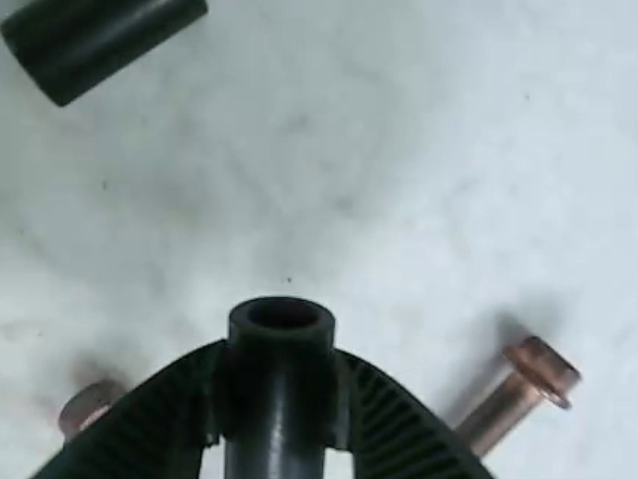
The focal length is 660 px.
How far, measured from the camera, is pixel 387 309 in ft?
0.48

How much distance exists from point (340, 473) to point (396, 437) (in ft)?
0.22

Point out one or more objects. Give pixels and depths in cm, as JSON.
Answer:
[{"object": "black sleeve", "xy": [280, 409], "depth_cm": 10.9}]

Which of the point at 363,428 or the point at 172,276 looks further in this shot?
the point at 172,276

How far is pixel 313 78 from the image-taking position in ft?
0.43

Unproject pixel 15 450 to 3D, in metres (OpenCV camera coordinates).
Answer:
(-0.065, 0.045, 0.139)

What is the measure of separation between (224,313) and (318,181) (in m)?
0.03

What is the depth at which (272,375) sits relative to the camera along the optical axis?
10.8cm

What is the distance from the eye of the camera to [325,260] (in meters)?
0.14

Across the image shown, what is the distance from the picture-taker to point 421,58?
0.439 ft

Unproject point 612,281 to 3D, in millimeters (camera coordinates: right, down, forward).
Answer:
(69, 10, 158)

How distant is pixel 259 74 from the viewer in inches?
5.04

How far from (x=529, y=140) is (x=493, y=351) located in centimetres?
4.9

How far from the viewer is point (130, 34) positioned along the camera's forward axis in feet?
0.37

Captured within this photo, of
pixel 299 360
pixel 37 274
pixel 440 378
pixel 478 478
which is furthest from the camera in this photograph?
pixel 440 378

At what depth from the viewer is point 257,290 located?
0.460ft

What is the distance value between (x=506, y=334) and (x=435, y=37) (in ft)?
0.23

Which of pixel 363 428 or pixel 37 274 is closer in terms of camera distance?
pixel 363 428
